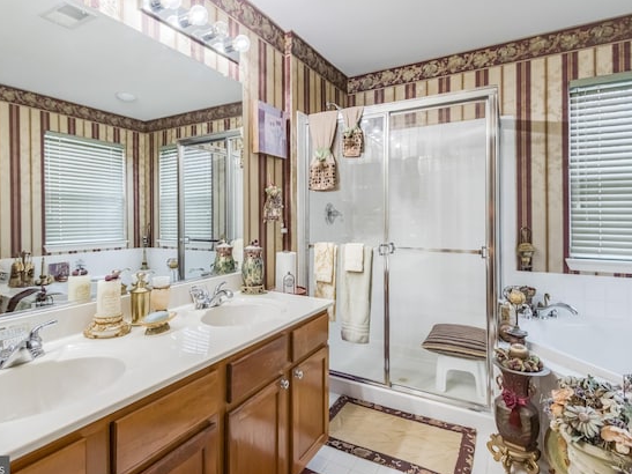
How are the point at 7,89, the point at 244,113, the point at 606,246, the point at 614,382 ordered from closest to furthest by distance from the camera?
the point at 7,89 < the point at 614,382 < the point at 244,113 < the point at 606,246

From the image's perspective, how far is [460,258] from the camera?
8.61 feet

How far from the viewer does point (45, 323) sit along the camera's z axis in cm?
118

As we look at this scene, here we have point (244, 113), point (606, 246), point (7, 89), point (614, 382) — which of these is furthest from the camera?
point (606, 246)

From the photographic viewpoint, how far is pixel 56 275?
1.27m

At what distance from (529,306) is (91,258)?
2696 mm

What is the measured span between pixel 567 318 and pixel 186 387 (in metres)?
2.53

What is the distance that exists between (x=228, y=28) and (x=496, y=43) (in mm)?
2007

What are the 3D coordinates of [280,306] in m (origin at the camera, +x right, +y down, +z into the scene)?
(-0.18, 0.35, 1.78)

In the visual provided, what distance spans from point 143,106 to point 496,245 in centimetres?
204

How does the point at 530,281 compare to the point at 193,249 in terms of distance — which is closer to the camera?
the point at 193,249

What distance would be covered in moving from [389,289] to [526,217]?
115 centimetres

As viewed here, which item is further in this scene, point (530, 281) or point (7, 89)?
point (530, 281)

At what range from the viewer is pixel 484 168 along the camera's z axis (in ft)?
7.63

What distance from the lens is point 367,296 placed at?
242cm

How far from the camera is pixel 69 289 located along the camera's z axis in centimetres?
130

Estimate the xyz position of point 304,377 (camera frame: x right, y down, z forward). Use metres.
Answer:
(-0.06, 0.64, 1.63)

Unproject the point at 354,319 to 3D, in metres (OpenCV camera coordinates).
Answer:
(0.26, 0.57, 2.45)

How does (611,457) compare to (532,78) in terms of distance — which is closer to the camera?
(611,457)

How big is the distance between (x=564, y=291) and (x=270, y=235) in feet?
6.92

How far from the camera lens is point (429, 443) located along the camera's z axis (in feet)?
6.67

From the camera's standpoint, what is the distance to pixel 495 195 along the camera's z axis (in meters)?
2.13

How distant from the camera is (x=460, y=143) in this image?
258 cm
